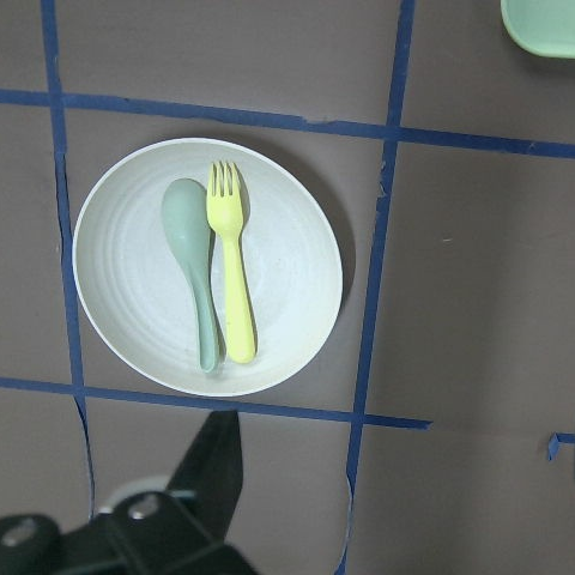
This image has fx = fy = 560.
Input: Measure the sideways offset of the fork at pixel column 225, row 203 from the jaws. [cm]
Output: left: 11.8 cm
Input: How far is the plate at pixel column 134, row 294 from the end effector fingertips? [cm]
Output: ~33.9 cm
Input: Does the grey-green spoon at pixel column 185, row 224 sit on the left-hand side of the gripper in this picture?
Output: yes
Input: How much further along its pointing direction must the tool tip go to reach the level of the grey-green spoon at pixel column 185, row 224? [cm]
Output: ~25.5 cm
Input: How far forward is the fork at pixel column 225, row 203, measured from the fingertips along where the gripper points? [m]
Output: ~0.255 m
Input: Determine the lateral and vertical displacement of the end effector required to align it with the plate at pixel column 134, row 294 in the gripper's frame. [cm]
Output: left: 19.9 cm; down: 2.6 cm
